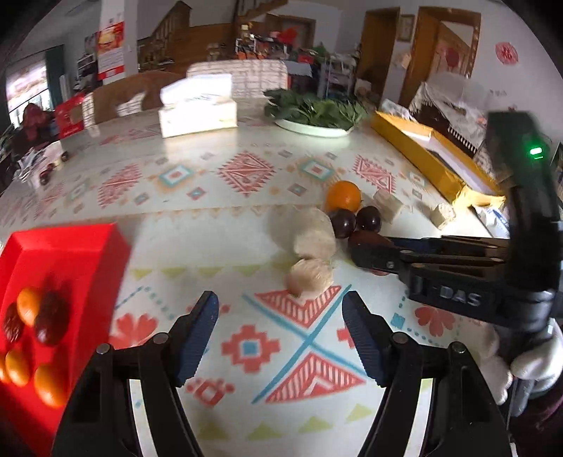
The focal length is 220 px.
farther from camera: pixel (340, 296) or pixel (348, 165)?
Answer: pixel (348, 165)
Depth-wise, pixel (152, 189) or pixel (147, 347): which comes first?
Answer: pixel (147, 347)
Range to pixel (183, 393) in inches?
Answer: approximately 3.9 inches
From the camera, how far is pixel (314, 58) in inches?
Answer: approximately 81.2 inches
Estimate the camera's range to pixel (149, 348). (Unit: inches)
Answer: approximately 2.4 inches
